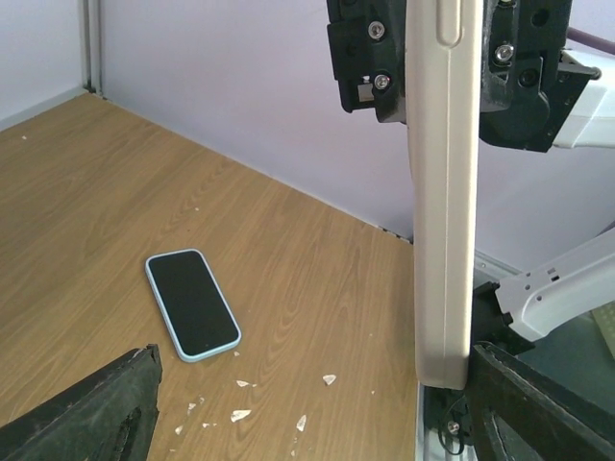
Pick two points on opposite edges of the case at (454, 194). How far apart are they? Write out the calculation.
Actual span ≈ 1.2 cm
Edge pixels: (415, 193), (476, 195)
Apparent span = √((476 − 415)² + (195 − 193)²) = 61 px
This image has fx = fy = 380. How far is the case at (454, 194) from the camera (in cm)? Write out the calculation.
Distance from the camera = focal length × actual span ÷ apparent span = 380 × 1.2 ÷ 61 = 7.5 cm
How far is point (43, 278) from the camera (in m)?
0.43
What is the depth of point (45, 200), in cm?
50.2
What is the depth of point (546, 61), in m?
0.17
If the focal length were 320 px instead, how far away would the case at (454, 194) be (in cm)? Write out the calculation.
Distance from the camera = focal length × actual span ÷ apparent span = 320 × 1.2 ÷ 61 = 6.3 cm
